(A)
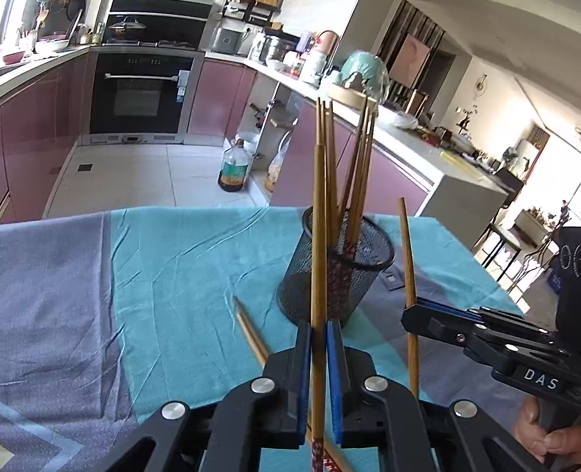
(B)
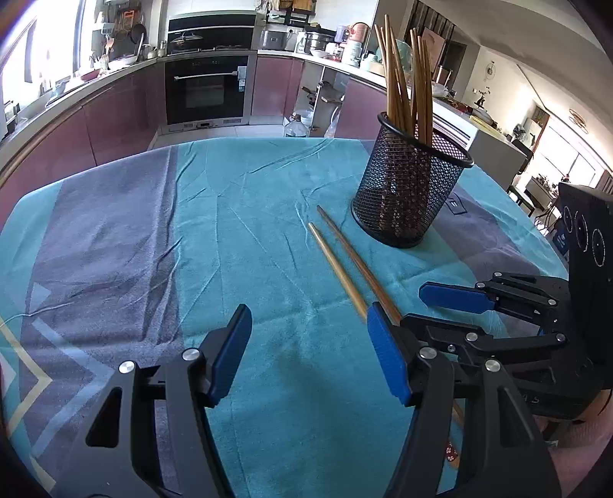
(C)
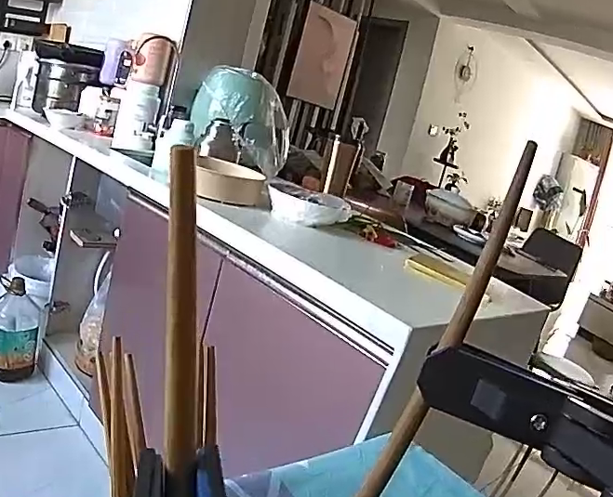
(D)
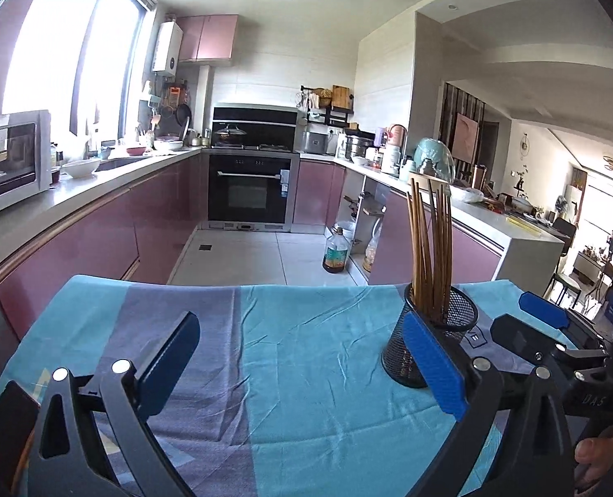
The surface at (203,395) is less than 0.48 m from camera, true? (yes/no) Yes
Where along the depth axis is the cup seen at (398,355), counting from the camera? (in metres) 0.25
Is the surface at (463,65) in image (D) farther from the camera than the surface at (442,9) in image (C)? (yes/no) No
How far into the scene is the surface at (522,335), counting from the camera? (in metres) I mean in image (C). 1.15
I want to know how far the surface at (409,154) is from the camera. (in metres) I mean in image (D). 1.67
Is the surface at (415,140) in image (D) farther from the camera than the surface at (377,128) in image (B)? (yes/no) Yes
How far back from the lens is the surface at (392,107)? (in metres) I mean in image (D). 1.76
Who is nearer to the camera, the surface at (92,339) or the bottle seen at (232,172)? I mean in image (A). surface at (92,339)
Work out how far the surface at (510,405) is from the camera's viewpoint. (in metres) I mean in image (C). 0.18
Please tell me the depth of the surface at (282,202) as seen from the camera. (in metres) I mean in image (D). 2.37
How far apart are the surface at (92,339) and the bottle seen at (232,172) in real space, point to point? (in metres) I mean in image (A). 1.66
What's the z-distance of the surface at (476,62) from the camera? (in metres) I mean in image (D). 1.76
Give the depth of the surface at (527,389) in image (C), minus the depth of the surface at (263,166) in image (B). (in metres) -0.06
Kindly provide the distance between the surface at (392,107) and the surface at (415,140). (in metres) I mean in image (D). 0.38
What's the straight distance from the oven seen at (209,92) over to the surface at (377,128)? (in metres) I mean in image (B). 1.64
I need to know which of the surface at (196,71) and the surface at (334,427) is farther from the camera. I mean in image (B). surface at (196,71)
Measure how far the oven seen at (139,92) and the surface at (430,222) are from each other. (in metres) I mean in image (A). 2.13
